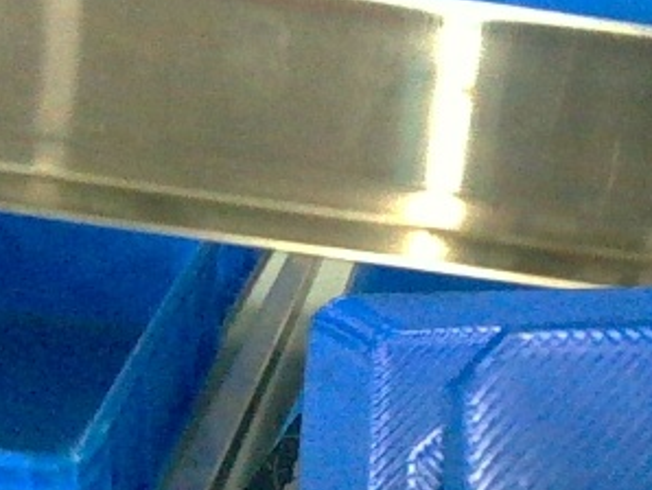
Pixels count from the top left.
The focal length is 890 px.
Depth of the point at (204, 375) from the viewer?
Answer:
97.8 centimeters
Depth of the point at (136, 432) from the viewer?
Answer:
77.9 centimeters
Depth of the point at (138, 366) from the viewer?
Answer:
76.9 centimeters
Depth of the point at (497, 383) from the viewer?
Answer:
6.7 centimeters
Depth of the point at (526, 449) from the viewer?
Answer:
6.5 centimeters
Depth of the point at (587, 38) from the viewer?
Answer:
27.1 centimeters
